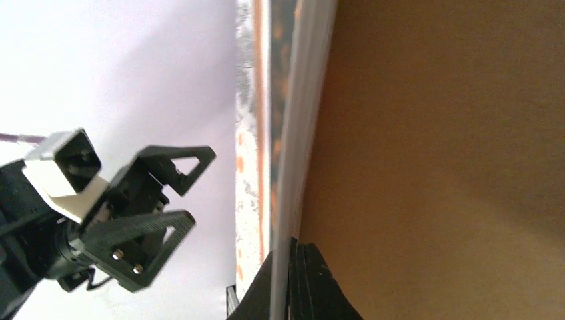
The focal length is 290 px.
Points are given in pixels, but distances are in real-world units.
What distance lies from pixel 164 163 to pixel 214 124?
0.672 feet

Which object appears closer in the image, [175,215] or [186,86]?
[175,215]

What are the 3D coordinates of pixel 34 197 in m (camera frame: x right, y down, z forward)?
(-0.249, 0.034, 0.283)

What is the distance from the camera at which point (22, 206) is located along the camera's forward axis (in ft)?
0.921

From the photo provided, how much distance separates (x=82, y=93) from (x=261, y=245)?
1.114ft

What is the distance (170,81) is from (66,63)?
0.136 m

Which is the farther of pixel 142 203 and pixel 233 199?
pixel 233 199

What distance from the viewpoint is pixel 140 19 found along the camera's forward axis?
0.411 meters

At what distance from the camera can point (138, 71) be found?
0.431 m

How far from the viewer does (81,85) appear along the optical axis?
1.344 feet

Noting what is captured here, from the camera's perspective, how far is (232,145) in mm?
524

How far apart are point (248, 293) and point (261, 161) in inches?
11.08

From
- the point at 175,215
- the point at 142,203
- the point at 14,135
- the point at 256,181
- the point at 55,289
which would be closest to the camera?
the point at 175,215

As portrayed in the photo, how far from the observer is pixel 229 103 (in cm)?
49.5

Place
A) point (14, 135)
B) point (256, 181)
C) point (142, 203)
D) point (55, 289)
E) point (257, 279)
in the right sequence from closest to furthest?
point (257, 279) < point (142, 203) < point (256, 181) < point (14, 135) < point (55, 289)

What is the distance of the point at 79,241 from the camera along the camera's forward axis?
21.8 cm

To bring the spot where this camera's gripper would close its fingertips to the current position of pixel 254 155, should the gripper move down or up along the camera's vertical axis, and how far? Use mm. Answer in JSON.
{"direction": "up", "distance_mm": 43}

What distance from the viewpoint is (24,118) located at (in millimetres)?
396

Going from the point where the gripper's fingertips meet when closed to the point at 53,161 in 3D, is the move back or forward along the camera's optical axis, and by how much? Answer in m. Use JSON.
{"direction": "forward", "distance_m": 0.130}

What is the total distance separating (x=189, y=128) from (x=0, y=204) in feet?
0.851

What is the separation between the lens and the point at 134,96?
0.439 meters

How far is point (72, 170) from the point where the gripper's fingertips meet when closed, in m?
0.233

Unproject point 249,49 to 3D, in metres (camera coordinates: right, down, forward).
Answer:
(-0.043, -0.143, 0.359)

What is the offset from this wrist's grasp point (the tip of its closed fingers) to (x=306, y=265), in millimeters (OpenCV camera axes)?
(4, -7, -21)

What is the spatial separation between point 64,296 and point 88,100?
1.140ft

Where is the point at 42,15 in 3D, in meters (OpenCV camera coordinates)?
(-0.315, -0.192, 0.371)

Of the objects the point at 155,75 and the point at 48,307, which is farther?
the point at 48,307
